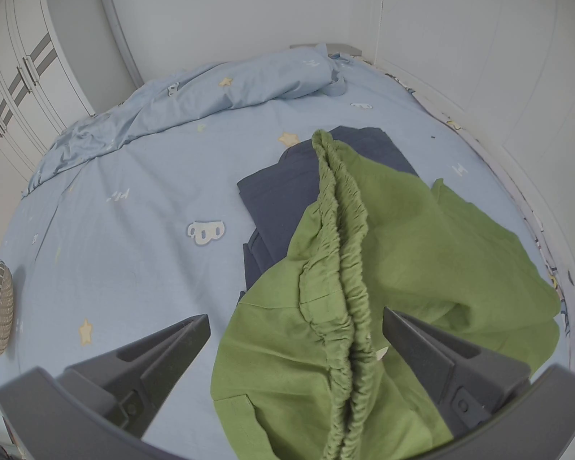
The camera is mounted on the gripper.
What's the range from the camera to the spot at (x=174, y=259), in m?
Depth: 0.20 m.
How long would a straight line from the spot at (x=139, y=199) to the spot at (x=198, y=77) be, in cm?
roughly 42 cm
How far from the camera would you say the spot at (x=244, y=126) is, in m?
Looks like 0.34 m.
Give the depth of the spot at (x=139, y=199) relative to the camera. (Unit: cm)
I'd say 26 cm.
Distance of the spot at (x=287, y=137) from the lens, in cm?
Roughly 30 cm.
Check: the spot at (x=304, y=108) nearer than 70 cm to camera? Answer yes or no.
yes
